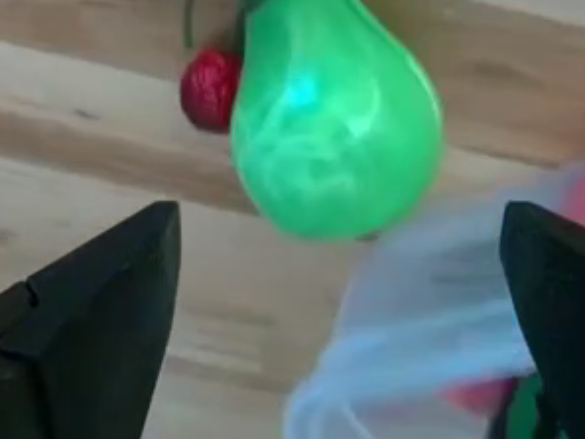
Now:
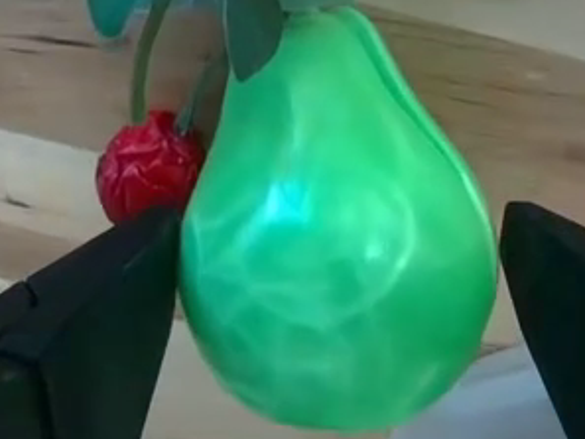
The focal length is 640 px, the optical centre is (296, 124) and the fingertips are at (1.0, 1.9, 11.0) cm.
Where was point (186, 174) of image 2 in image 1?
[231, 82]
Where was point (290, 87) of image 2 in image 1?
[287, 17]
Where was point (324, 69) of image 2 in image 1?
[308, 4]
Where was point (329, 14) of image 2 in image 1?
out of view
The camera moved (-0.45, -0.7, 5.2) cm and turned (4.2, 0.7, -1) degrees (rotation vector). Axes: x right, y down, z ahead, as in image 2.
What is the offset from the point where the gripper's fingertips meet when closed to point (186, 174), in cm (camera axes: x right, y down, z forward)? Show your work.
In image 1: (231, 82)
Lens distortion: small
Corrected for the turn = (231, 82) rotated by (-4.2, -0.7, 1) degrees = (224, 128)
Shift in y = 128 - 174 = -46 px
Pixels from centre = 128 - 124 = 4 px
Depth = (focal length * move down - pixels from centre * move ahead) / shift = (640 * (-0.7) - 4 * 5.2) / (-46) = (-448 - 20.8) / (-46) = -468.8 / (-46) = 10.2 cm
Right of the camera = (x - centre x) * depth / focal length = (186 - 296) * 10.2 / 640 = -1.8 cm
Down from the camera = (y - centre y) * depth / focal length = (174 - 124) * 10.2 / 640 = 0.8 cm
From the fingertips = (right, down, depth) - fingertips = (-1.8, 0.8, 10.2) - (1.0, 1.9, 11.0) = (-2.8, -1.1, -0.8) cm
Between the fingers? maybe
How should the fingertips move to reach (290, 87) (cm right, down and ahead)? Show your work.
In image 1: (287, 17)
Lens distortion: small, but the shift is too small to rely on once the turn is undone
Depth ~ 9.1 cm
Right of the camera = (x - centre x) * depth / focal length = (290 - 296) * 9.1 / 640 = -0.1 cm
Down from the camera = (y - centre y) * depth / focal length = (87 - 124) * 9.1 / 640 = -0.5 cm
From the fingertips = (right, down, depth) - fingertips = (-0.1, -0.5, 9.1) - (1.0, 1.9, 11.0) = (-1.1, -2.4, -1.9) cm
Between the fingers? no
